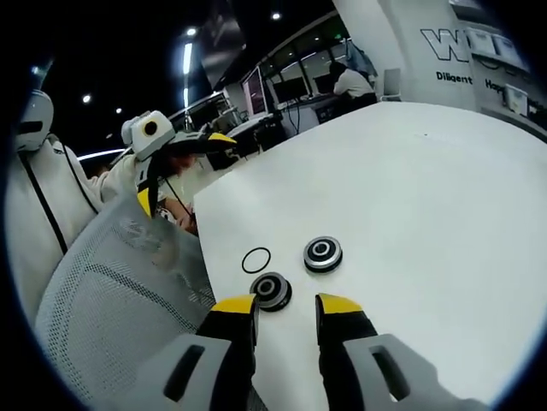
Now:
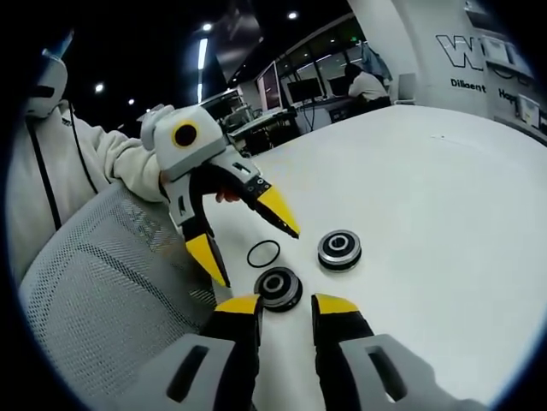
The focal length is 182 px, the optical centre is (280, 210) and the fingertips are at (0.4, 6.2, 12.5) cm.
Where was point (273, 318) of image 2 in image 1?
[268, 317]
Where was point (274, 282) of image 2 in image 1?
[267, 286]
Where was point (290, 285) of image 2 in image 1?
[280, 288]
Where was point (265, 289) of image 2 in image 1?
[259, 293]
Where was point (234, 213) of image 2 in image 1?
[228, 223]
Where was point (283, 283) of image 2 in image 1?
[274, 287]
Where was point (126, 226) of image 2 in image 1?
[128, 242]
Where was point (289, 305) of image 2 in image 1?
[281, 305]
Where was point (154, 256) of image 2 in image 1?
[156, 269]
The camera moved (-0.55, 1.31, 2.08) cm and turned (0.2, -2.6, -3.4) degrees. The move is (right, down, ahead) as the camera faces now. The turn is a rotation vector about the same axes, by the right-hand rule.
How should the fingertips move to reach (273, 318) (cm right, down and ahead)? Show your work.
In image 1: (268, 317)
Lens distortion: too large to triangulate
Estimated depth ~ 14.2 cm
Right of the camera ~ -0.6 cm
Down from the camera ~ 9.6 cm
From the fingertips = (right, down, depth) - fingertips = (-0.6, 9.6, 14.2) - (0.4, 6.2, 12.5) = (-1.0, 3.4, 1.7) cm
Between the fingers? no
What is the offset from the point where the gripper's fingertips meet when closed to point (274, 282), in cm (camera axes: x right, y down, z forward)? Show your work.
In image 1: (267, 286)
Lens distortion: small
Without the rotation = (267, 286) rotated by (-0.2, 2.6, 3.4) degrees = (271, 286)
Parallax in y = 286 - 282 = 4 px, too small to triangulate
Estimated depth ~ 15.3 cm
Right of the camera ~ -0.5 cm
Down from the camera ~ 6.3 cm
From the fingertips = (right, down, depth) - fingertips = (-0.5, 6.3, 15.3) - (0.4, 6.2, 12.5) = (-0.9, 0.1, 2.8) cm
Between the fingers? no
